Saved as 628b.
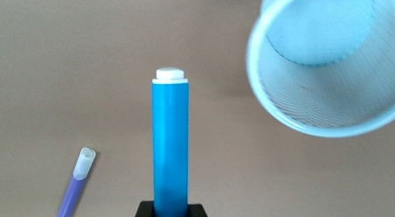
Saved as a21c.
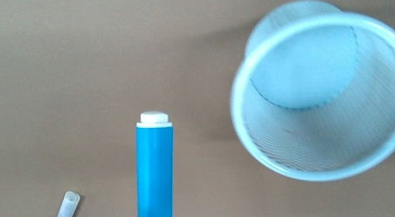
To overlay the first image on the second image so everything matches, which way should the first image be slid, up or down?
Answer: down
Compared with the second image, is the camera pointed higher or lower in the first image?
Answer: lower
